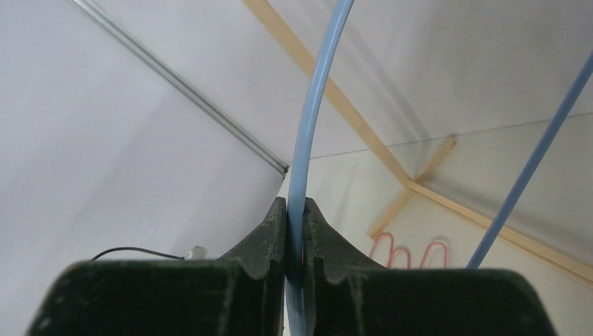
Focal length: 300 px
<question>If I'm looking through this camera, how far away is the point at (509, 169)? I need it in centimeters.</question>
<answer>About 52.8 centimeters.</answer>
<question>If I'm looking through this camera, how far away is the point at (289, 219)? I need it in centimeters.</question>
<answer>About 11.2 centimeters.</answer>
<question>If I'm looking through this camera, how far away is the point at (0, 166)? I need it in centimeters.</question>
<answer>About 62.3 centimeters.</answer>
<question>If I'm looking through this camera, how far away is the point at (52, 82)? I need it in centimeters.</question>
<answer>About 68.8 centimeters.</answer>
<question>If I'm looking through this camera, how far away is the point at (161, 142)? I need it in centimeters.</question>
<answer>About 84.1 centimeters.</answer>
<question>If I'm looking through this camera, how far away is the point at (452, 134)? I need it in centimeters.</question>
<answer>About 65.6 centimeters.</answer>
